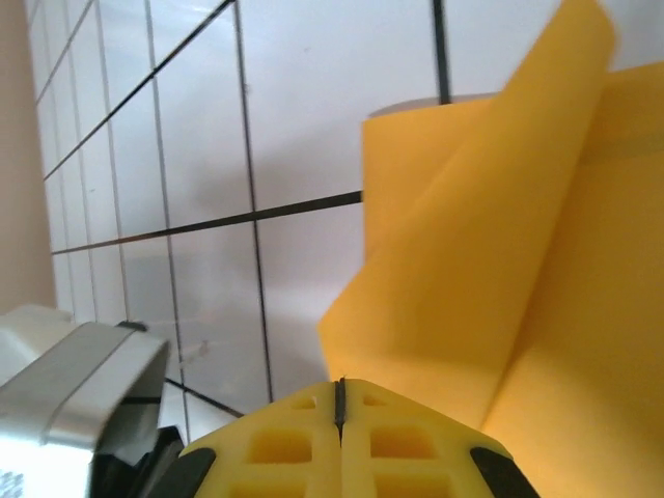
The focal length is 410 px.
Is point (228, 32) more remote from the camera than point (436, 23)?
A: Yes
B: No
A: Yes
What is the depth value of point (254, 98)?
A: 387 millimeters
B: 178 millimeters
B: 178 millimeters
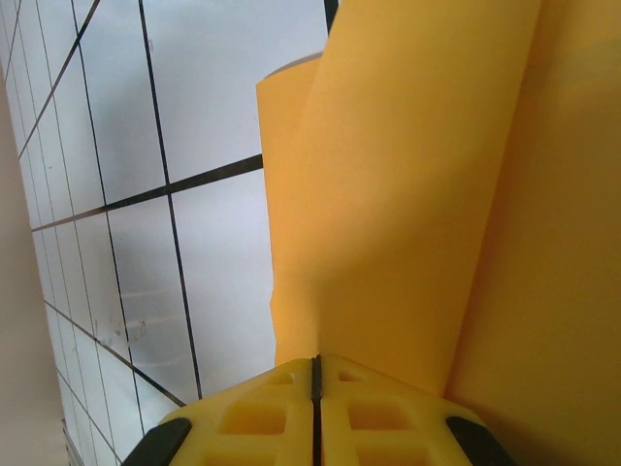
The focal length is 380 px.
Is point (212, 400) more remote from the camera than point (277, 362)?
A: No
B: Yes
A: No
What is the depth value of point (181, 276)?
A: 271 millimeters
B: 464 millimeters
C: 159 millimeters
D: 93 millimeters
C: 159 millimeters
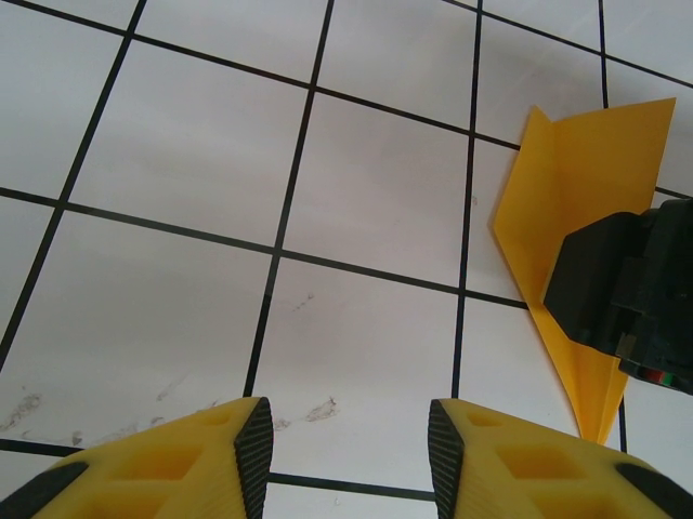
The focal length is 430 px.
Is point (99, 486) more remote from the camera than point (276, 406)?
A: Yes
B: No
B: No
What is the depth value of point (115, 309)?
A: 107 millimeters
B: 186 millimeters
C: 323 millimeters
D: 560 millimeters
B: 186 millimeters
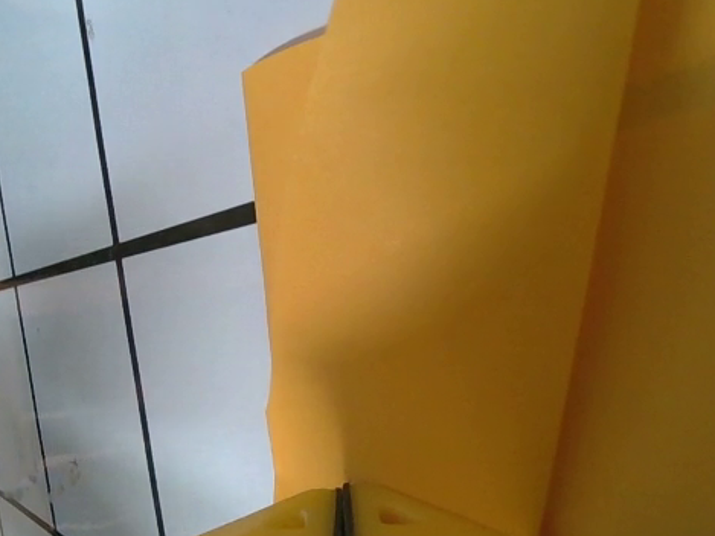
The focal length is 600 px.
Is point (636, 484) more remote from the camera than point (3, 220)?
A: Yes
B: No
B: No
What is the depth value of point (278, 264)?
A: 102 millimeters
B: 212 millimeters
A: 102 millimeters
